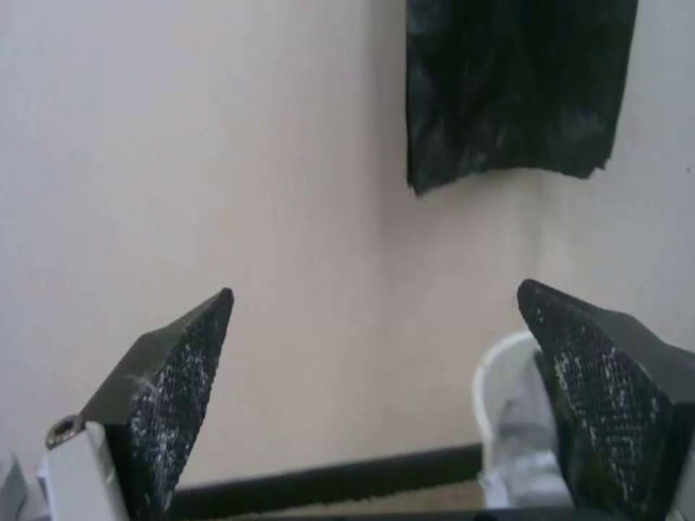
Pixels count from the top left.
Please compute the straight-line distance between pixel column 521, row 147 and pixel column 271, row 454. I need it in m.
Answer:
0.504
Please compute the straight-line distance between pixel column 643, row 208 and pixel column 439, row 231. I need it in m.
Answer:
0.313
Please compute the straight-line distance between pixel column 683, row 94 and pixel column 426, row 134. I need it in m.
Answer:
0.383
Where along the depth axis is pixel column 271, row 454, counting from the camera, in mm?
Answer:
564
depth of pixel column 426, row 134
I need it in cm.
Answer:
40.1
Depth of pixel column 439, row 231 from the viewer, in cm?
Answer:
50.2
